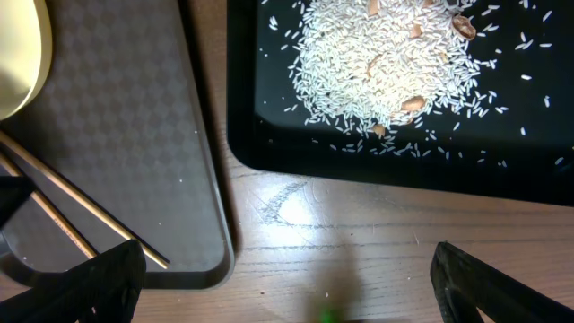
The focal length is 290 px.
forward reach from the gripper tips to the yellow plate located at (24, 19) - 19.8 centimeters
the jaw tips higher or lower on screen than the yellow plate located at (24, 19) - lower
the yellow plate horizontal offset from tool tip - left by 22.0 centimeters
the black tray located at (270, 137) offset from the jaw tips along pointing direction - 16.4 centimeters
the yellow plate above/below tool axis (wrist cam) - up by 7.8 centimeters
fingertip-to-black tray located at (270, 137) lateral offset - left by 1.3 centimeters
